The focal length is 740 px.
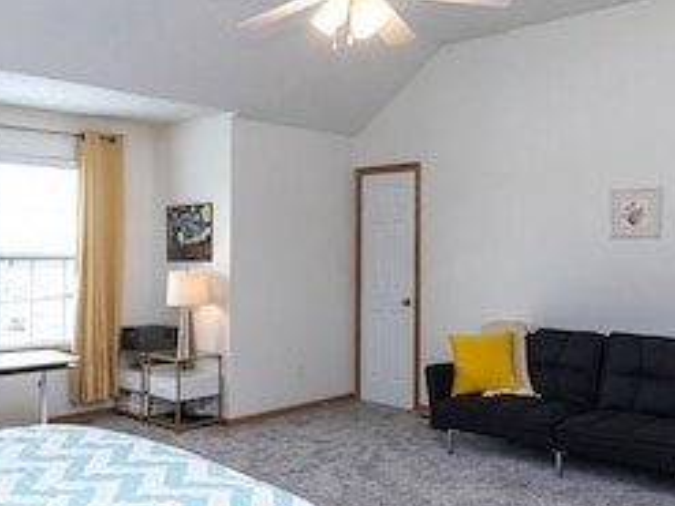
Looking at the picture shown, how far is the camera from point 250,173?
6103 mm

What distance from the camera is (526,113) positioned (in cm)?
569

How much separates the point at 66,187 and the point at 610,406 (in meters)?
4.50

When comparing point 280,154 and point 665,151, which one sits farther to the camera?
point 280,154

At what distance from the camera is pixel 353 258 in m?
6.91

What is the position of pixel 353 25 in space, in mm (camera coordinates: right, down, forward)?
(67, -896, 2935)

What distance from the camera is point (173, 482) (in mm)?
2271

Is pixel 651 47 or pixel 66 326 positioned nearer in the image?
pixel 651 47

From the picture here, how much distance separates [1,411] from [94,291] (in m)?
1.15

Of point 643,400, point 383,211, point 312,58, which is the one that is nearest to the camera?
point 643,400

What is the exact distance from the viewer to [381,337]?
6705 mm

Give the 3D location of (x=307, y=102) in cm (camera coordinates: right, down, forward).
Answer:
(-24, -123, 611)

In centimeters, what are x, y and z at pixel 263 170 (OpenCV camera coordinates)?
(-61, -68, 620)

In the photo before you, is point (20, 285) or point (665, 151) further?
point (20, 285)

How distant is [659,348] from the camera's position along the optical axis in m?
4.73

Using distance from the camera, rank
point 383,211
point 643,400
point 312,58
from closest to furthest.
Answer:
point 643,400 → point 312,58 → point 383,211

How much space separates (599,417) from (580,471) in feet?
1.23

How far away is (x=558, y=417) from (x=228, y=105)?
3300mm

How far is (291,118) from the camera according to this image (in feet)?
20.6

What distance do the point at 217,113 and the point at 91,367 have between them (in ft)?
7.61

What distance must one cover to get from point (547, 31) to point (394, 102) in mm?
1506

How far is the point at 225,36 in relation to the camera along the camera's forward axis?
198 inches

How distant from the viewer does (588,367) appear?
16.3 ft
